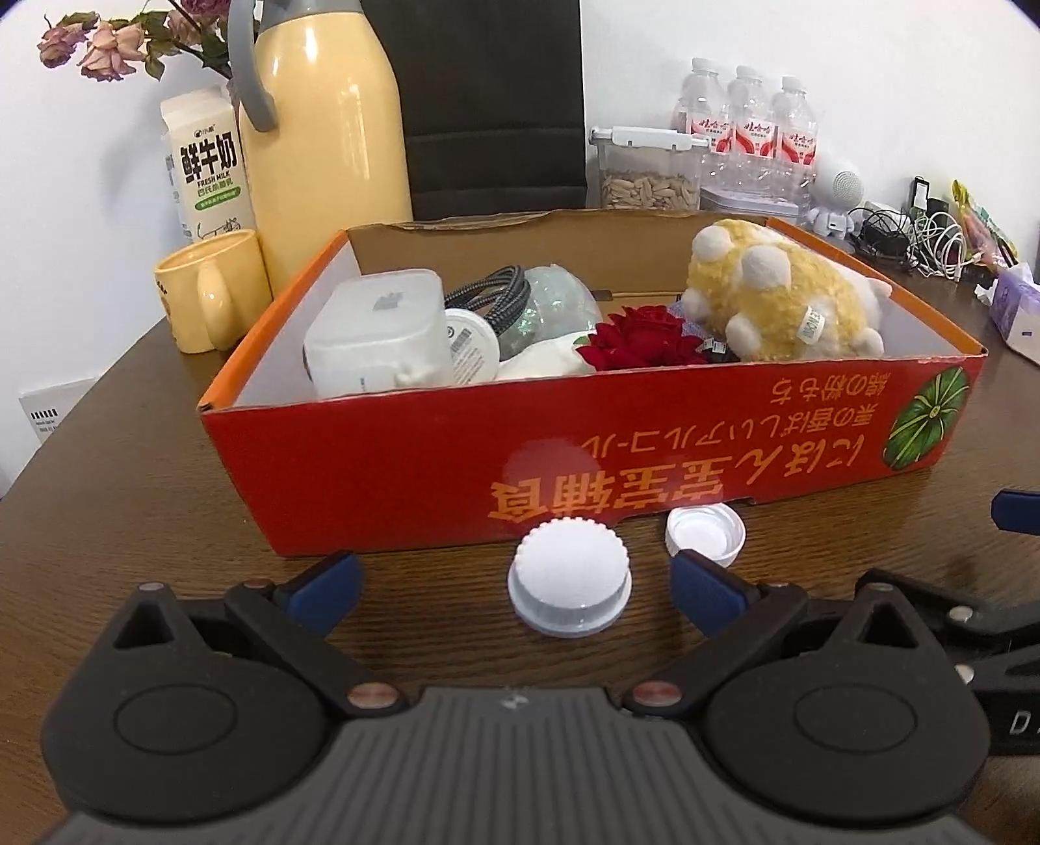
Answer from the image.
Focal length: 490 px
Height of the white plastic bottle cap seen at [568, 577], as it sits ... 0.017 m.
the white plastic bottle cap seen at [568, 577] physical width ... 0.039 m.
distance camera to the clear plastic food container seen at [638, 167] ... 0.419 m.
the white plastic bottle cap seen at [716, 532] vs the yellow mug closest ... The white plastic bottle cap.
